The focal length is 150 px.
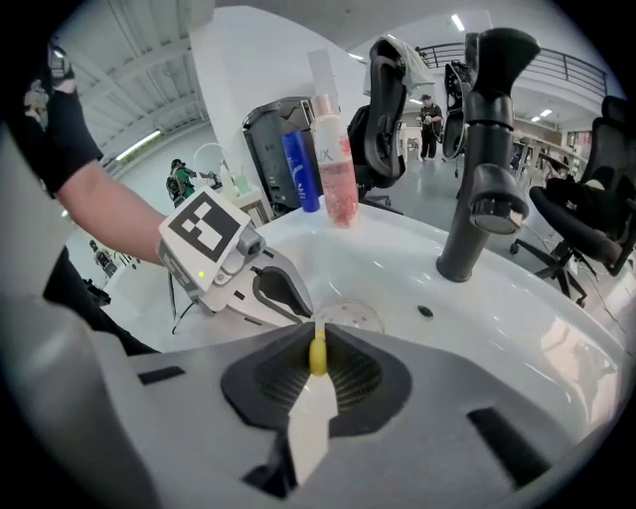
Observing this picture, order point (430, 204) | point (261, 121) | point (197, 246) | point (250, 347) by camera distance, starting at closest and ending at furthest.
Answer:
1. point (250, 347)
2. point (197, 246)
3. point (261, 121)
4. point (430, 204)

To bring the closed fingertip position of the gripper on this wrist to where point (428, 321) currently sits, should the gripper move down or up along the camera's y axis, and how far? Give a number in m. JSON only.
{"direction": "down", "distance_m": 0.033}

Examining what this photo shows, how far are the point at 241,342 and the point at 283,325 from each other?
0.100m

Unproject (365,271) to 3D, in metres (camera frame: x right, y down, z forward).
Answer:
(0.066, 0.035, 0.215)

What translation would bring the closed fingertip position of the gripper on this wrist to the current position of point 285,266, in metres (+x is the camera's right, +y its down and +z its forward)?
(-0.041, -0.028, 0.090)

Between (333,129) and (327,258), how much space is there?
214 millimetres

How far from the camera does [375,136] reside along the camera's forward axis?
65.9 centimetres

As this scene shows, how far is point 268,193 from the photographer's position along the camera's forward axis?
1565 mm

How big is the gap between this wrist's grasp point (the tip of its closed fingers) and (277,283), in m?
0.106

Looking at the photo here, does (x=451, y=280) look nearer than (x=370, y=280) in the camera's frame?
Yes

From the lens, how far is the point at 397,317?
18.3cm

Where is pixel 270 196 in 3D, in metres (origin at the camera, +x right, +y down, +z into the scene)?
(-0.565, -0.588, 1.576)

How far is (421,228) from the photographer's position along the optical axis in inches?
8.27

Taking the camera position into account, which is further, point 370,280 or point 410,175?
point 410,175

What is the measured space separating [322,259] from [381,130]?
83.1 centimetres

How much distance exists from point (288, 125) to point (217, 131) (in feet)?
2.632

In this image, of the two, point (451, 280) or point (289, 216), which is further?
point (289, 216)

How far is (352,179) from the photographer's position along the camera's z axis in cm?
22.1

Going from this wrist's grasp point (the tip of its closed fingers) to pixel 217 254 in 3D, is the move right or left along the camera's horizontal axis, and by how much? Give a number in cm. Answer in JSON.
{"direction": "left", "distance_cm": 8.5}

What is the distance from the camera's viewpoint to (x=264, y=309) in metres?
0.156

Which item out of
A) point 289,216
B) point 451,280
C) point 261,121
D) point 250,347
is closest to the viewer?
point 250,347

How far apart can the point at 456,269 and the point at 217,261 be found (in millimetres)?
241

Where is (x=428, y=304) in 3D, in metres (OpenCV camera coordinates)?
(0.121, 0.063, 0.141)

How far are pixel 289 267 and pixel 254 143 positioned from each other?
1.532 metres

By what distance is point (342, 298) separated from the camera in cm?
27.6

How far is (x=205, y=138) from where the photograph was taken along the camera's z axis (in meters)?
2.736

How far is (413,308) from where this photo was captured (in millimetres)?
159
